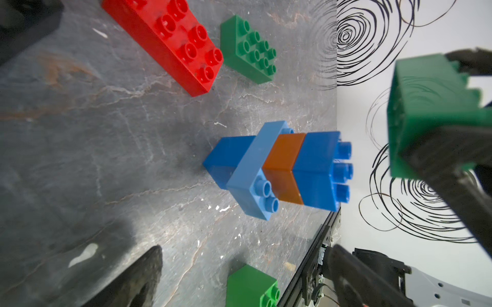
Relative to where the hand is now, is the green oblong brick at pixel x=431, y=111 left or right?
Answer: Right.
